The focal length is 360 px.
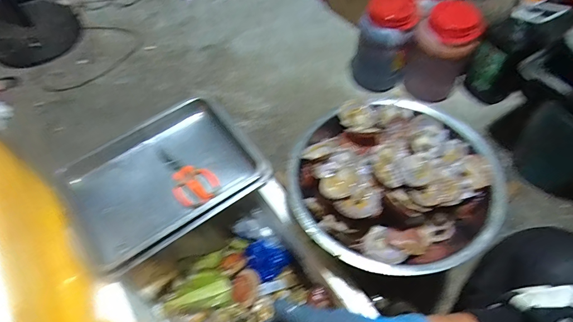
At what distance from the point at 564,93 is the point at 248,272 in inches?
32.46

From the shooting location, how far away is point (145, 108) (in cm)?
129.2

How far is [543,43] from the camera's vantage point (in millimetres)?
1049

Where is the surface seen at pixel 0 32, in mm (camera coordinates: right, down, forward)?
(-1213, -543, 1532)

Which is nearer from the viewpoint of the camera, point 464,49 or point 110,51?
point 464,49

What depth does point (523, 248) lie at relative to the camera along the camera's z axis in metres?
0.422

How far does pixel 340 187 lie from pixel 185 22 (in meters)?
1.294

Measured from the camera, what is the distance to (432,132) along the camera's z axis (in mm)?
715

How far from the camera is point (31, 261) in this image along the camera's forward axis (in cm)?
44.4

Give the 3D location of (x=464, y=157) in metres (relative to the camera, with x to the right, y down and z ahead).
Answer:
(0.336, -0.004, 0.677)

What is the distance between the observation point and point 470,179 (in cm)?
64.8

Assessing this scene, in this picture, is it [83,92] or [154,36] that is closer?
[83,92]

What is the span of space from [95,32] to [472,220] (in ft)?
5.310

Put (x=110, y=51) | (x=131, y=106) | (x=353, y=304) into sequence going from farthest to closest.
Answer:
1. (x=110, y=51)
2. (x=131, y=106)
3. (x=353, y=304)

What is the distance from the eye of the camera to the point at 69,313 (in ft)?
1.466

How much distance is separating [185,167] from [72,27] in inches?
47.74

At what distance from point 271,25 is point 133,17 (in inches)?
24.61

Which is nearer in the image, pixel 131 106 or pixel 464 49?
pixel 464 49

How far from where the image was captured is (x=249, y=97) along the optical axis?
1332 mm

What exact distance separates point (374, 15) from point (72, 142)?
1.065m

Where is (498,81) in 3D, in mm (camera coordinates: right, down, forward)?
(712, -263, 1221)

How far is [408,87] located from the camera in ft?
4.308

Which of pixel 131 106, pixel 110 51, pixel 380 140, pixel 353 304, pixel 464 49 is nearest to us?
pixel 353 304
